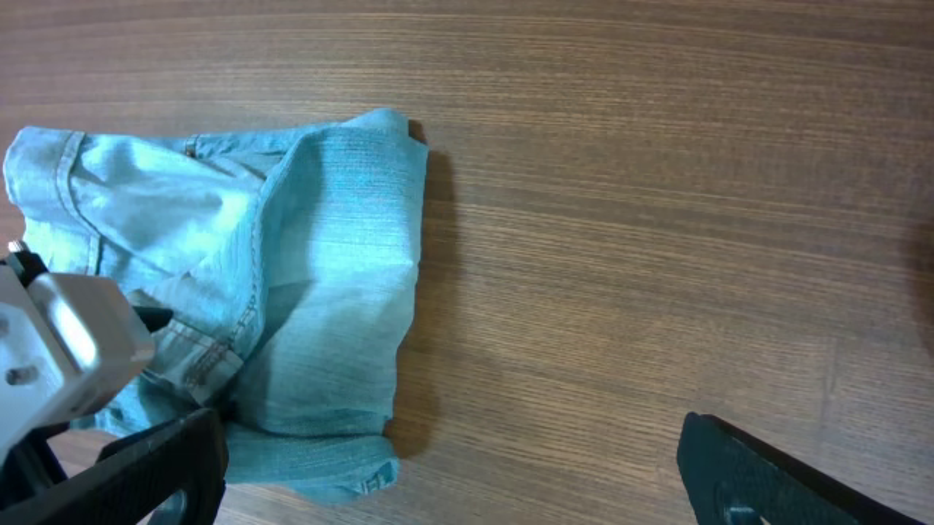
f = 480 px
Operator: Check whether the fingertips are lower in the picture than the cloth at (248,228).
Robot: Yes.
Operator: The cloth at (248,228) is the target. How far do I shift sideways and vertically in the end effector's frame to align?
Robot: It's 136 mm to the left and 34 mm down.
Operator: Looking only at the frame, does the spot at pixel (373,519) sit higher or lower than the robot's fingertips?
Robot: In the frame, the spot at pixel (373,519) appears lower than the robot's fingertips.
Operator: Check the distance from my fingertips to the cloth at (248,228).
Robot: About 250 mm straight-line.
